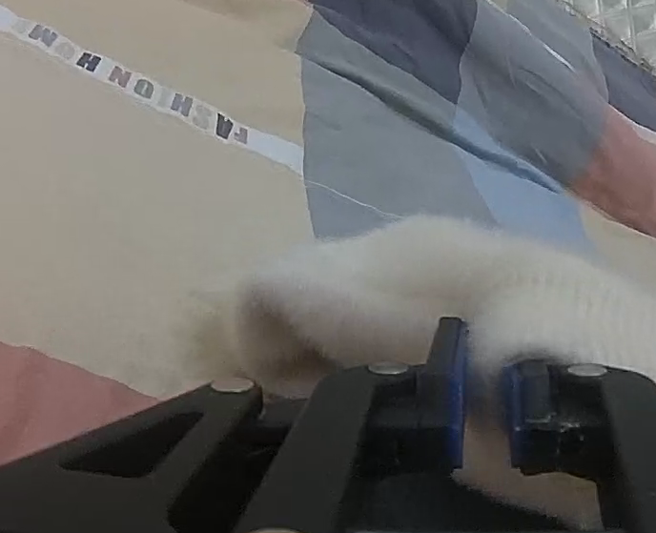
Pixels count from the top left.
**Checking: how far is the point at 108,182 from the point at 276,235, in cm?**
7.5 centimetres.

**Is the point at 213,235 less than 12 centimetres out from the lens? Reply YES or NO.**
NO.

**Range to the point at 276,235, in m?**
0.301 metres.

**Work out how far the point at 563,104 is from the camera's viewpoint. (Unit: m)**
0.629 metres.

